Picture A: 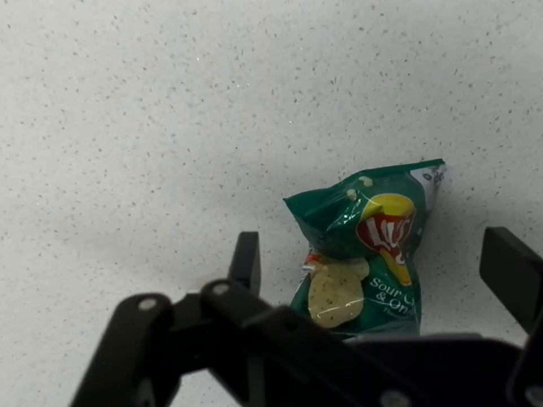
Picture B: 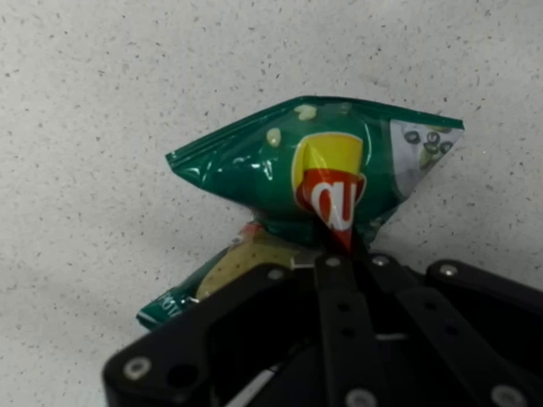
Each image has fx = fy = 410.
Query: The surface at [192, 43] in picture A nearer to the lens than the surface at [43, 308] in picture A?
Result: Yes.
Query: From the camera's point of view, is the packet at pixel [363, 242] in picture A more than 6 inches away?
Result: Yes.
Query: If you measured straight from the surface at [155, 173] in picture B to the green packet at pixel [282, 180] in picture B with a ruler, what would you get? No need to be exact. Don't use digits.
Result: Five inches.
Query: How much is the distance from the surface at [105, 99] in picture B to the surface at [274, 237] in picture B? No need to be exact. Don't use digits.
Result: Six inches.
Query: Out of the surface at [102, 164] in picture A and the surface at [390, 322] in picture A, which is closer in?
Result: The surface at [390, 322] in picture A.
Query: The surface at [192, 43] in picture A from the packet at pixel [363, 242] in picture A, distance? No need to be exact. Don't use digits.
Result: Seven inches.
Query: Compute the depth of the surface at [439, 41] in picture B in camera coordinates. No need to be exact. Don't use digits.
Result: Nine inches.
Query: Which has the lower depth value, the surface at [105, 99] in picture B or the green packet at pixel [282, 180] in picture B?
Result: The green packet at pixel [282, 180] in picture B.
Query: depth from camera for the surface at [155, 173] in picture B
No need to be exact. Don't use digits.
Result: Ten inches.
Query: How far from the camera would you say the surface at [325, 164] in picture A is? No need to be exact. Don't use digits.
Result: Twelve inches.
